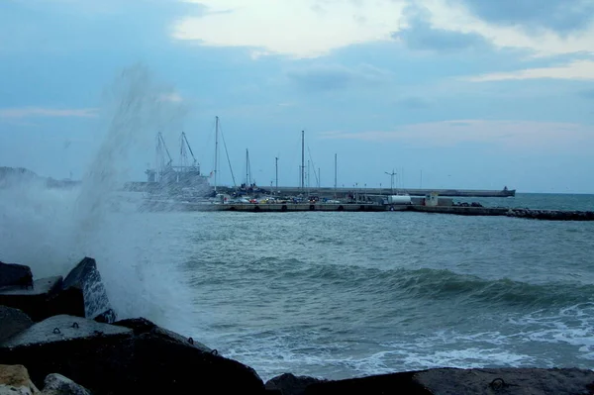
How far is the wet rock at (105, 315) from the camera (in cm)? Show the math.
Endpoints: (94, 320), (113, 310)
Actual size ~ 29.4 cm
Apparent size = sqrt((113 - 94)**2 + (320 - 310)**2) = 21 px
Focal length ~ 600 px
Distance = focal length * actual size / apparent size = 600 * 29.4 / 21 = 840.0 cm
